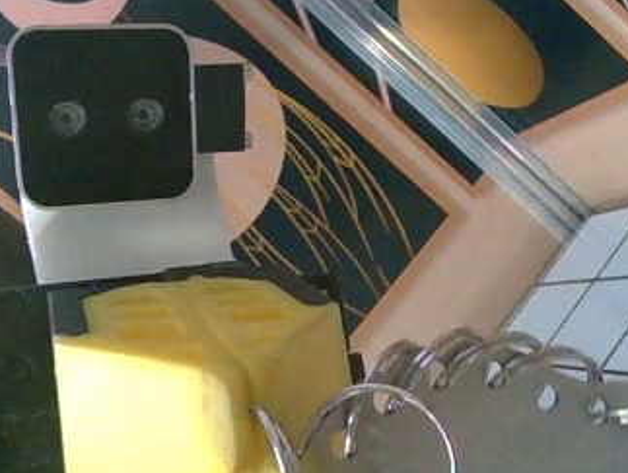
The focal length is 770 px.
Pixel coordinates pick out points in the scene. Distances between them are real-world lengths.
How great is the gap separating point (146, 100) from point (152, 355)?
0.277 feet

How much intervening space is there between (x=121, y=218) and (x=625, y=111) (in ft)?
2.091

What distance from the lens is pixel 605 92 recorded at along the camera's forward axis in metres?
0.717

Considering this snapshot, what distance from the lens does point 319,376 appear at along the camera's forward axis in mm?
123

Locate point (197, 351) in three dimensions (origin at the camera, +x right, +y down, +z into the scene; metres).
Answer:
(-0.018, 0.017, 0.116)

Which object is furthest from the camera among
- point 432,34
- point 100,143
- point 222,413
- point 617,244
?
point 432,34

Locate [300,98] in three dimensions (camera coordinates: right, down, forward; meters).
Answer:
(-0.016, -0.153, 0.856)

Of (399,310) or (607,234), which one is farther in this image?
(399,310)

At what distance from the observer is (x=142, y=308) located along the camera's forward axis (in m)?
0.143

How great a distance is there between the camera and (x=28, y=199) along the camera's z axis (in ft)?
0.573

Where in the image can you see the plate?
[576, 415]

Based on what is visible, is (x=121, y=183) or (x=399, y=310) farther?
(x=399, y=310)

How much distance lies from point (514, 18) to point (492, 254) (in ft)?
0.915

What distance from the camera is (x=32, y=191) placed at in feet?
0.571

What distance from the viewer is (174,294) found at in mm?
152

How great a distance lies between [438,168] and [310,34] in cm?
21.0

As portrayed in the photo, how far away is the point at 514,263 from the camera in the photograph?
0.893 m

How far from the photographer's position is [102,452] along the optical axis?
114mm
